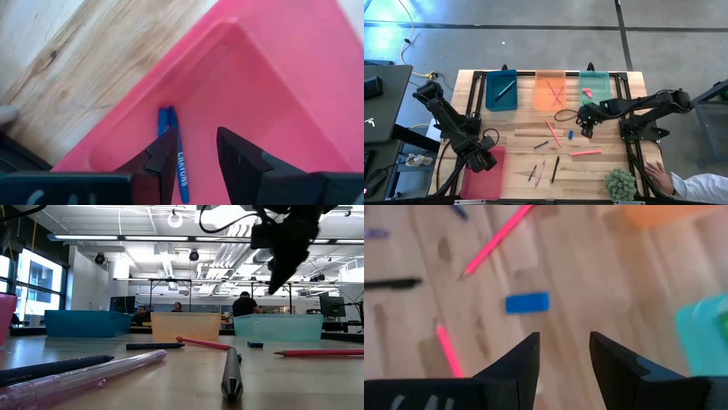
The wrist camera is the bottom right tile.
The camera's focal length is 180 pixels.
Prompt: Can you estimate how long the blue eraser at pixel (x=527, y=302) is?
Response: 0.053 m

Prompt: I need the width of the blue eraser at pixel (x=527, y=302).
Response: 0.024 m

